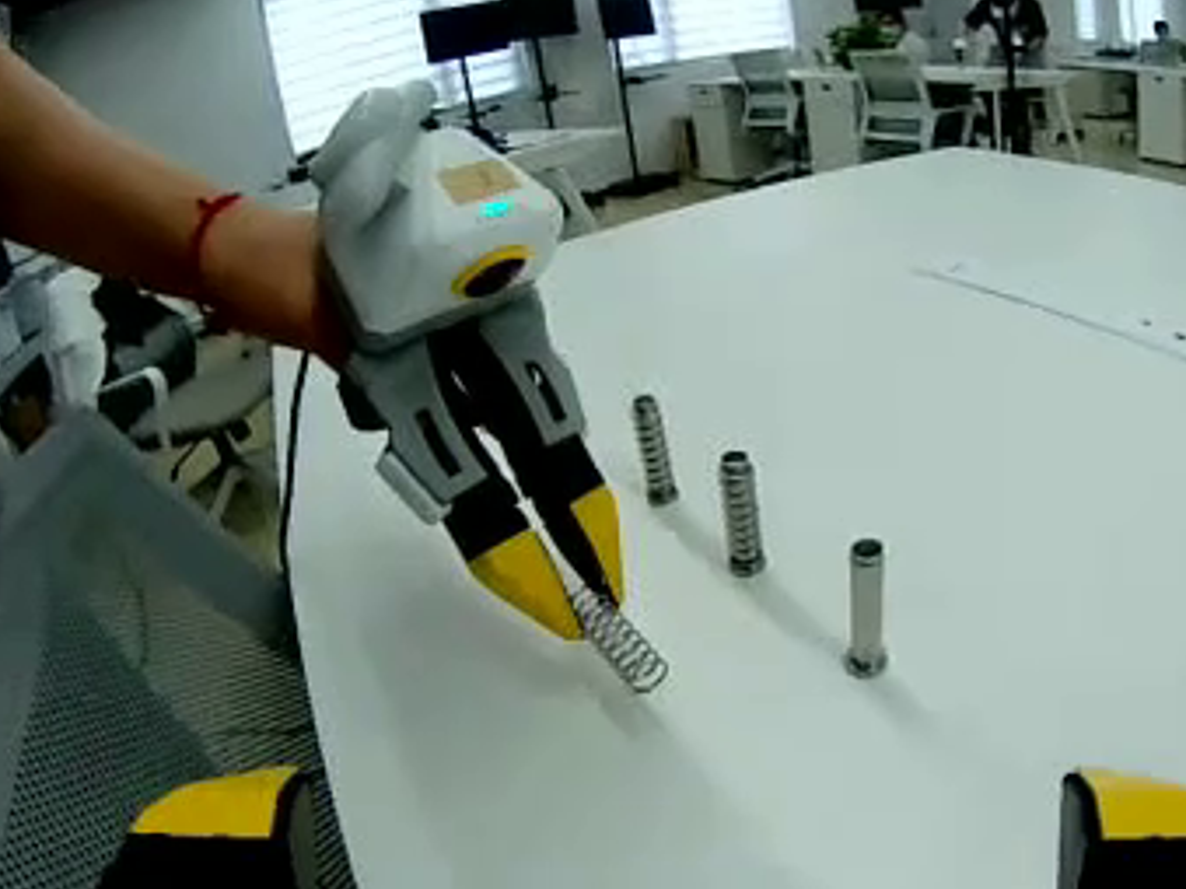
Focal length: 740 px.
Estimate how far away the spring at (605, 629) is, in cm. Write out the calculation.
Real span: about 4.8 cm
Edges: (572, 596), (661, 685)
Apparent span = sqrt((661 - 572)^2 + (685 - 596)^2) = 126 px
Depth = focal length * real span / apparent span = 740 * 4.8 / 126 = 28.2 cm
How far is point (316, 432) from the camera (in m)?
0.559
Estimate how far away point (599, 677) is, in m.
0.296
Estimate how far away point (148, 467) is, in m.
0.330
